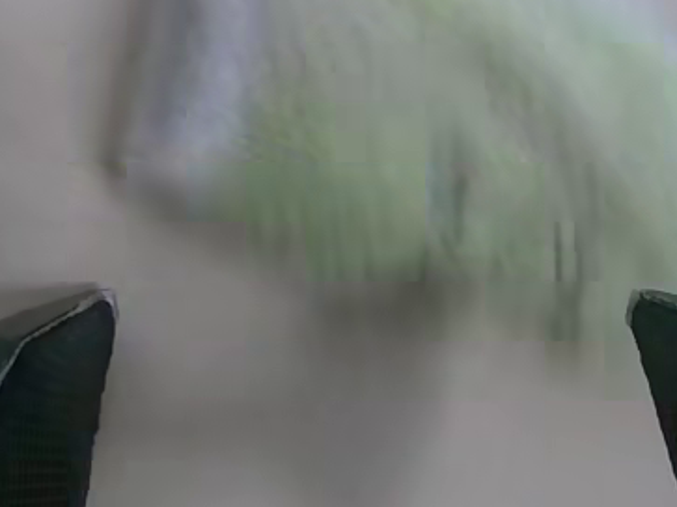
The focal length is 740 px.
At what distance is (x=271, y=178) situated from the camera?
0.112m

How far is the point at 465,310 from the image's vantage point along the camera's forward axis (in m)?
0.124

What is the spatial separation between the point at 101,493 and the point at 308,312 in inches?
1.57

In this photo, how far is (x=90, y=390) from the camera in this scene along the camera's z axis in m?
0.090

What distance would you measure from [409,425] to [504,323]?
2.5cm

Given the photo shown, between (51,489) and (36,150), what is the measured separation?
47mm

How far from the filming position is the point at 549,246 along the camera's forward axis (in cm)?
13.2

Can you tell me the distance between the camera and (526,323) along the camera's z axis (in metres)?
0.128

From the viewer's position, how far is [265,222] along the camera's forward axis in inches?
4.39

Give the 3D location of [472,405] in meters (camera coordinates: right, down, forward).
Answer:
(0.022, 0.025, 0.122)

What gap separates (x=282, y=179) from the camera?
112mm

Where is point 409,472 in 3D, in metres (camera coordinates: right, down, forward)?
(0.011, 0.034, 0.114)

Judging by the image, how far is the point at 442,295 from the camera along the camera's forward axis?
0.404 feet

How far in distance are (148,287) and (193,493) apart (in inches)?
1.12

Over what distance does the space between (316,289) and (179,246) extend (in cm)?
2.2

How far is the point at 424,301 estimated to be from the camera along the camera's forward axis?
122 millimetres

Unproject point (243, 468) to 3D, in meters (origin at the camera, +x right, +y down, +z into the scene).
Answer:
(-0.013, 0.030, 0.101)

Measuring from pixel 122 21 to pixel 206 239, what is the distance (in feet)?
0.116
